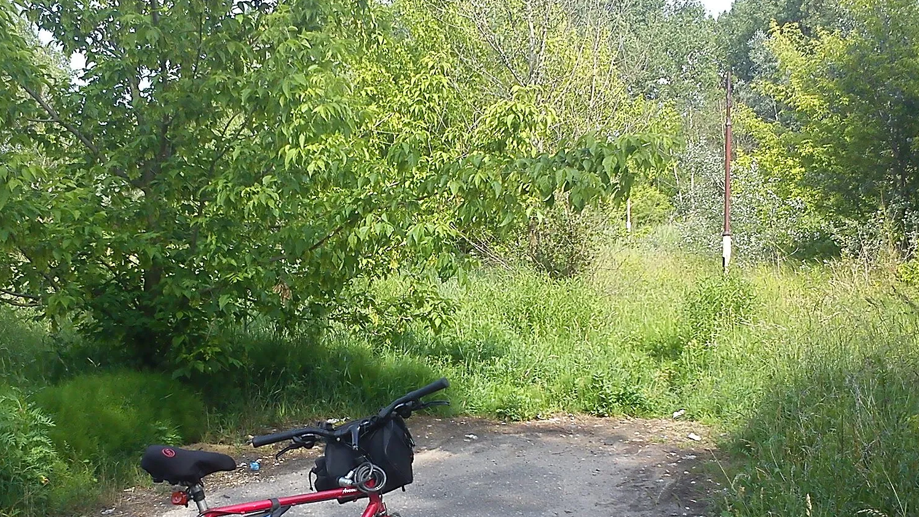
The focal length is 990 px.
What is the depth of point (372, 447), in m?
3.555
